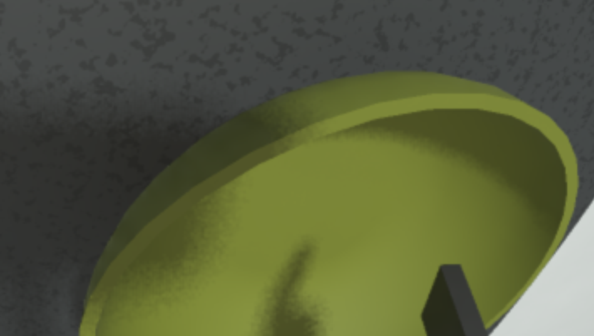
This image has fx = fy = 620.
Let me know the depth of the bowl at (320, 248).
6.4 in

In the actual world, the bowl at (320, 248) is how far from the point at (146, 321)?
1.9 in

How far is the point at (206, 70) located from the point at (275, 212)?
1.7 in

How far does the point at (275, 212) lie from the point of view of this shot?
5.8 in

Not the pixel distance, the real one: how far is the point at (350, 263) from the point at (256, 82)?
2.8 in

The point at (350, 263) or the point at (206, 70), farther from camera?
the point at (350, 263)

